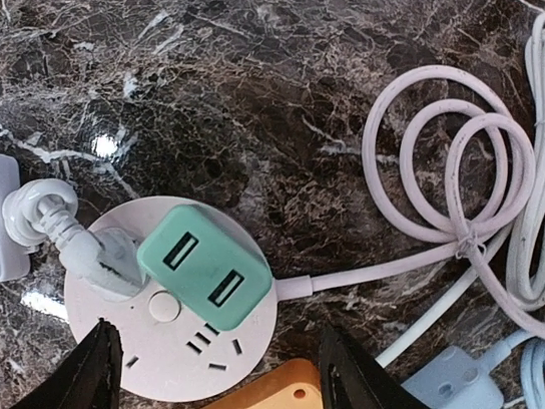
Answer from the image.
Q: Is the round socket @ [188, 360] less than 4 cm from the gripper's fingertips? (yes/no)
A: No.
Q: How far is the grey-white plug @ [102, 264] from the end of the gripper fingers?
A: About 6 cm straight-line.
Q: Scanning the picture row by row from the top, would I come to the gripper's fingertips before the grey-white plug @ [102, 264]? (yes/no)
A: No.
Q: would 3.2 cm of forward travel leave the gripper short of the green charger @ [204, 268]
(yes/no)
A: No.
